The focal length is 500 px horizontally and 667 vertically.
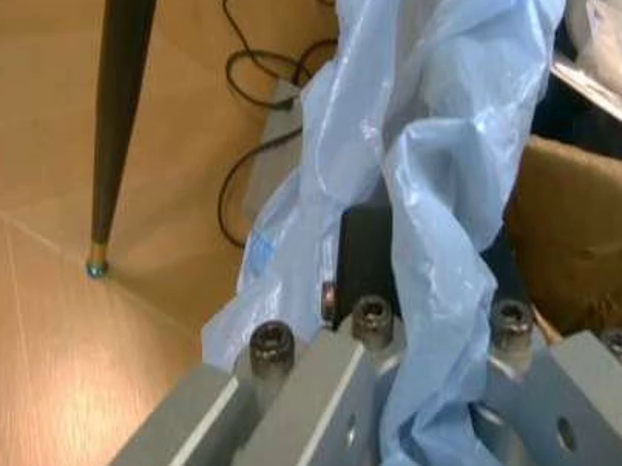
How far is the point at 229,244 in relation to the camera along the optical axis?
1.01 metres

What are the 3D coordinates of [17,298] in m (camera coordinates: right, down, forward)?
(-0.477, 0.078, 0.897)

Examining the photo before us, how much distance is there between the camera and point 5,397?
849mm

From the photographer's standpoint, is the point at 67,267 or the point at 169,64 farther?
the point at 169,64

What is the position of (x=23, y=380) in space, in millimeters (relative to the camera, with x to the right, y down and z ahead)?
(-446, 171, 863)

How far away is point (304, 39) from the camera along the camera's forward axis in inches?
47.82

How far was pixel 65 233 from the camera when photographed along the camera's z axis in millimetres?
947

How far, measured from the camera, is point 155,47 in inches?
43.41

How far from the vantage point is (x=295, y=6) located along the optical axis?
48.82 inches

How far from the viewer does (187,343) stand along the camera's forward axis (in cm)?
93.4

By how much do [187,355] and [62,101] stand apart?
448mm

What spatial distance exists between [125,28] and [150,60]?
586 mm

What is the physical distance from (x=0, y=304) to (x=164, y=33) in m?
0.51

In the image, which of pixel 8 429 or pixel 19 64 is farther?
pixel 19 64

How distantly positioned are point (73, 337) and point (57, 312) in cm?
4.1

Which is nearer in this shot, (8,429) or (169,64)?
(8,429)

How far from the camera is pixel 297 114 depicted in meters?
1.09

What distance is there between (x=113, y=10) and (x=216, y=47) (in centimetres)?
64.1

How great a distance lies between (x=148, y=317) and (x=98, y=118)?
359mm

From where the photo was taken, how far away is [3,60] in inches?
40.11

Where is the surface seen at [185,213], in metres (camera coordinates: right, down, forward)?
(-0.236, -0.030, 1.010)
